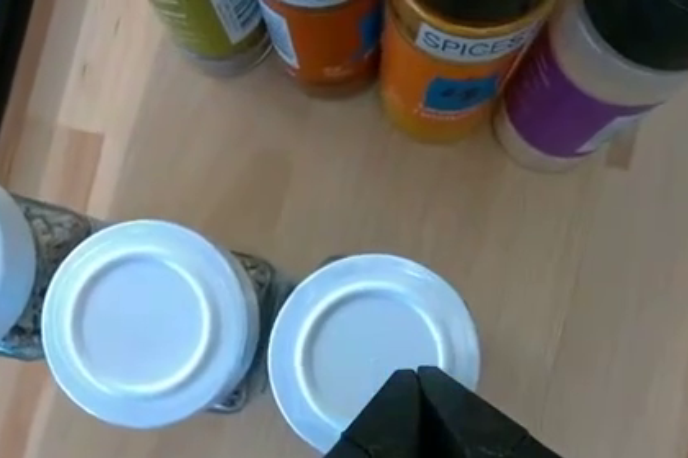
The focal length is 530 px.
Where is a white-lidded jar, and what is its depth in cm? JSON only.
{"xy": [367, 334], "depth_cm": 11.2}
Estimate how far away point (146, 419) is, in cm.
11.2
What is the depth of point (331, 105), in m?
0.222
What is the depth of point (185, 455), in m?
0.217
